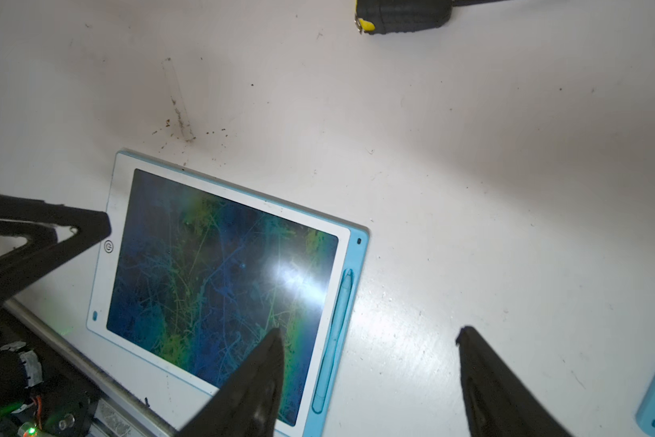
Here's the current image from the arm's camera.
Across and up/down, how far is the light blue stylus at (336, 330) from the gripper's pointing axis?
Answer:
25 millimetres to the left / 115 millimetres down
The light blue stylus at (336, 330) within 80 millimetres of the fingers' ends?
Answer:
Nope
